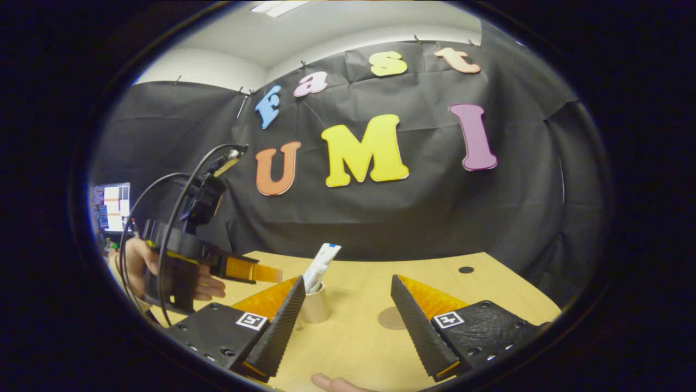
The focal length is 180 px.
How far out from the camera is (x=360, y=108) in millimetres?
731

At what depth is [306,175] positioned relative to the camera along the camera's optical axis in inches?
32.33

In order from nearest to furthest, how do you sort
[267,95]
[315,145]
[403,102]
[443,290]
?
[443,290]
[403,102]
[315,145]
[267,95]

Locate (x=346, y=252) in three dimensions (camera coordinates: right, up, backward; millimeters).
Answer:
(-15, -251, -712)

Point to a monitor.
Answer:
(111, 207)

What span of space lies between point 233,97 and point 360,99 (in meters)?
1.29

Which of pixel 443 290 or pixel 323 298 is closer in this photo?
pixel 323 298

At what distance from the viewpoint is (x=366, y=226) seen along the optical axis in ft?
2.25

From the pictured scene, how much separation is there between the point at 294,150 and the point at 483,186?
90.0 centimetres

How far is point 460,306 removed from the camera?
0.07 m

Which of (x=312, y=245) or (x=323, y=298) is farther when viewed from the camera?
(x=312, y=245)

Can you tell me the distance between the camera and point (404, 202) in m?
0.63

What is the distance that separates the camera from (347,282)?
18.84 inches

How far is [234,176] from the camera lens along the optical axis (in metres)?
1.01

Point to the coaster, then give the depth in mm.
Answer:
(392,317), 283 mm

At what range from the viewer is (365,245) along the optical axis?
2.264ft

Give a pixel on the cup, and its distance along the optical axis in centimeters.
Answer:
(315,305), 27.0 centimeters

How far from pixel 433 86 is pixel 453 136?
334 mm

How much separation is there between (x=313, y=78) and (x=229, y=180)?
98.7 centimetres

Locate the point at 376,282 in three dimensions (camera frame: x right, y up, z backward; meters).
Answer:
(0.079, -0.275, -0.459)
